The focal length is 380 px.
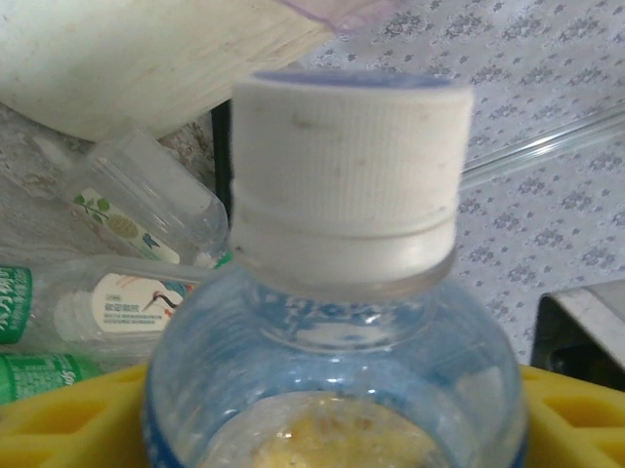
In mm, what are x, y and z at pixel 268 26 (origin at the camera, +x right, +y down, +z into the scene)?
(-25, -105, 192)

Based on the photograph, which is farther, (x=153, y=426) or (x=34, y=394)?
(x=34, y=394)

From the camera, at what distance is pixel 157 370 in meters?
0.074

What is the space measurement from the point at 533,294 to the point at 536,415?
2.521ft

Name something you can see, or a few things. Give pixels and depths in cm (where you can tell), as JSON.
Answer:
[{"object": "clear bottle", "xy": [337, 322]}, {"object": "white cap", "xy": [344, 185], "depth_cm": 6.3}]

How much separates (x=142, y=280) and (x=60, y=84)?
12.6 cm

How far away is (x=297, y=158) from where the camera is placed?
0.204ft

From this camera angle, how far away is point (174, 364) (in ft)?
0.235

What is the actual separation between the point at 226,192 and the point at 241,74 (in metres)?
0.147

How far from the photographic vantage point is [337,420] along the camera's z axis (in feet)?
0.198

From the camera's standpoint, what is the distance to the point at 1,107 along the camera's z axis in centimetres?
24.2

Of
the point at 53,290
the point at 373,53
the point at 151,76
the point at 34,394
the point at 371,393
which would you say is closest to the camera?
the point at 371,393

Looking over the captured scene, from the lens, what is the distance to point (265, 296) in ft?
0.239

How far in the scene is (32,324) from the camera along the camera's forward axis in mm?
182

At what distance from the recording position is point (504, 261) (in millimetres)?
777

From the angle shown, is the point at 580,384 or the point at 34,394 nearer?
the point at 580,384

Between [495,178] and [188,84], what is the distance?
764 millimetres

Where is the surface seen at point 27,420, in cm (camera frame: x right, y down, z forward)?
(-4.9, 3.1, 6.4)
